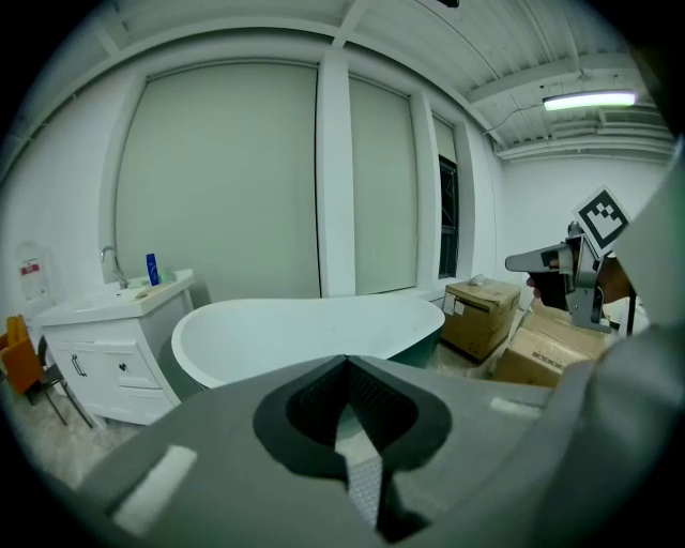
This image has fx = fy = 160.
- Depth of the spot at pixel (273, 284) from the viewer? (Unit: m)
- Approx. 1.065 m.
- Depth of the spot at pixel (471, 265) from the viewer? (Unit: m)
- Approx. 1.667 m.
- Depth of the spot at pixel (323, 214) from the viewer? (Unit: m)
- Approx. 0.980 m.
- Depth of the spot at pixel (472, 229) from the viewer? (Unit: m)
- Approx. 1.590 m.
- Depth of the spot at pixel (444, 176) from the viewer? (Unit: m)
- Approx. 1.585 m.
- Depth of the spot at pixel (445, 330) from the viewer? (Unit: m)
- Approx. 1.225 m.
